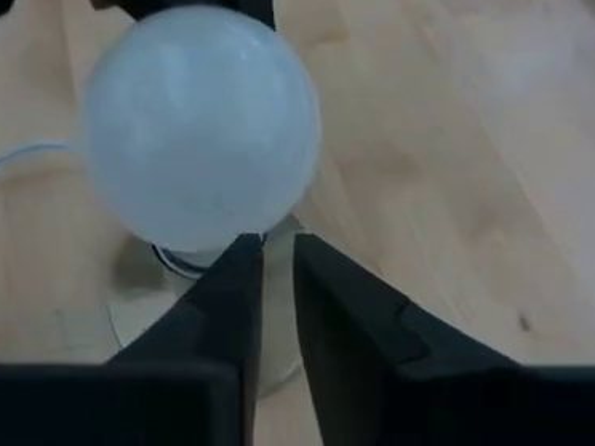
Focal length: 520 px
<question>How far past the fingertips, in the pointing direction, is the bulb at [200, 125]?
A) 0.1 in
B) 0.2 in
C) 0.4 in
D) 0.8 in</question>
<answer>D</answer>
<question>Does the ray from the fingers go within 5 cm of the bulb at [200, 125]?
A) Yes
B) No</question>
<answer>A</answer>
